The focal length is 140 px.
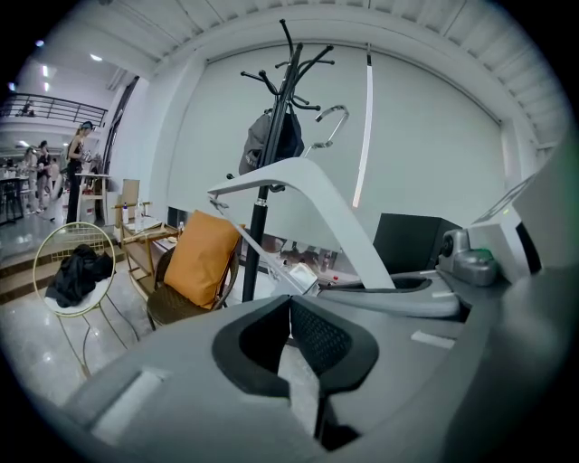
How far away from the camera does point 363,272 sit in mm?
99

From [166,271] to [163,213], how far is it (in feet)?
2.978

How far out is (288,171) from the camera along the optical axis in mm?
161

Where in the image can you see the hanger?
(308, 190)

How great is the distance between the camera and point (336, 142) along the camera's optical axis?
777mm

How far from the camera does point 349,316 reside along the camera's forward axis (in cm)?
6.6

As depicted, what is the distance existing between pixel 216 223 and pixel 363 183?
95.1 centimetres

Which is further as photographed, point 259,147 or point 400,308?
point 259,147

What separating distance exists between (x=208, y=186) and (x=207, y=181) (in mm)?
50

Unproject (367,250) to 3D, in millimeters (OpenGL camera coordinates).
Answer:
(64, -17, -103)

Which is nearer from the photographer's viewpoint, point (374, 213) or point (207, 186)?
point (374, 213)

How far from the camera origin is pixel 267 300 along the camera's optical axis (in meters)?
0.093

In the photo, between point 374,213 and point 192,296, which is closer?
point 192,296

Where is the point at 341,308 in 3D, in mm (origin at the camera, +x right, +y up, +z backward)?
(33, -50, -77)

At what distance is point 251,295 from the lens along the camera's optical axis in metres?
0.527

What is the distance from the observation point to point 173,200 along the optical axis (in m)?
1.162

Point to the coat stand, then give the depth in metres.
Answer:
[270,136], 0.409 metres

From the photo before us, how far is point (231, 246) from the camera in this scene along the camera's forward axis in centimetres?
74.3

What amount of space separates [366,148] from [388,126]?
0.266 meters
